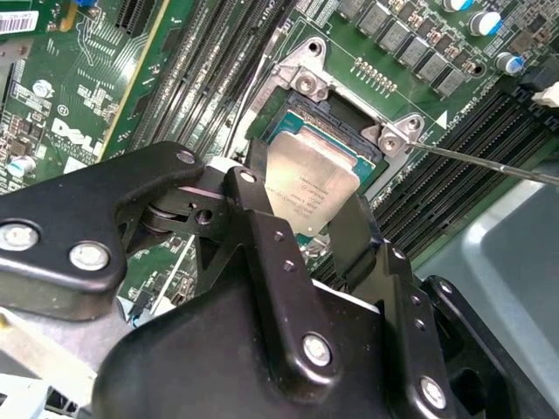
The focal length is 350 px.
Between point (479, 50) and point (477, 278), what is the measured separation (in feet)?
0.335

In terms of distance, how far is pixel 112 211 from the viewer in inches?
2.87

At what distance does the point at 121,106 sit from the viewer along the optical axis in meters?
0.127

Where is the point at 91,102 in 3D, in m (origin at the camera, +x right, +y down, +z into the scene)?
(-0.087, -0.049, 0.160)

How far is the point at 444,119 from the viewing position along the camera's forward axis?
15.5 cm

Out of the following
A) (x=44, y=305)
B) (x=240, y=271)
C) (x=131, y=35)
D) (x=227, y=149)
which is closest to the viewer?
(x=44, y=305)

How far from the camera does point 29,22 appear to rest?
0.114 meters

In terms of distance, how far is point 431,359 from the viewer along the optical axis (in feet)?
0.248

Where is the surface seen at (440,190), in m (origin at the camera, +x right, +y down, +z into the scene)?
(0.081, -0.008, 0.172)

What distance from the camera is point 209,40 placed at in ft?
0.463

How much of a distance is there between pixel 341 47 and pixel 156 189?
0.099 metres

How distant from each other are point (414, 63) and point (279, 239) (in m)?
0.101

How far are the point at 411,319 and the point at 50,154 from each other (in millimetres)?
182

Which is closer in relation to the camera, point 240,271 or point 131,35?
point 240,271

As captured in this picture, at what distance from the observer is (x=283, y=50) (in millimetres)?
143

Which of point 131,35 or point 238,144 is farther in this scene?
point 238,144

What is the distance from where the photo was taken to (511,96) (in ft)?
0.446

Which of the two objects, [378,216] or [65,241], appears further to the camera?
[378,216]

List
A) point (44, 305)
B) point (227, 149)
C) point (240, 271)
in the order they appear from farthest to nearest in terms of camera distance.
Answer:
1. point (227, 149)
2. point (240, 271)
3. point (44, 305)

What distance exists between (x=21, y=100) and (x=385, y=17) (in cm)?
16.6

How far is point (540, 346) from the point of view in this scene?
0.416ft

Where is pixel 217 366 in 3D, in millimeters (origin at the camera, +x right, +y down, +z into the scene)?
(-10, 26, 57)
